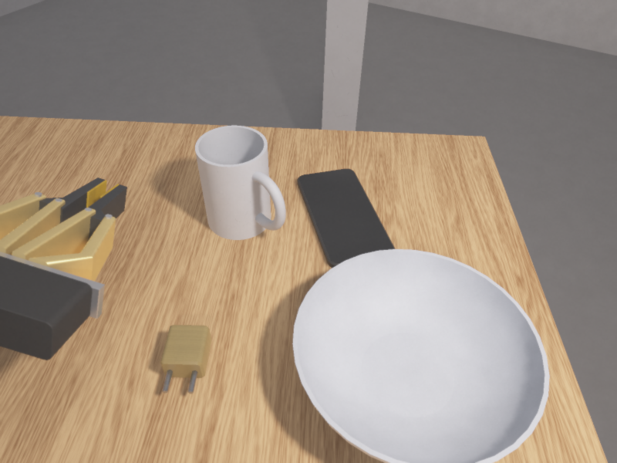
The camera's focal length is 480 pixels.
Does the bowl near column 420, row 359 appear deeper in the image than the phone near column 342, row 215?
no
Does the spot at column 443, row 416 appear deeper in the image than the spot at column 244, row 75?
no
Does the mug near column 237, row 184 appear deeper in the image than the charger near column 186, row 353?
yes
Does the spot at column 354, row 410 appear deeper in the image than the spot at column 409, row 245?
no
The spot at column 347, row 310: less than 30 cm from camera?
no
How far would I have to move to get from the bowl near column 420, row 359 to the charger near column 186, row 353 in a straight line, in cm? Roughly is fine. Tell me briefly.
Estimated: 18 cm.
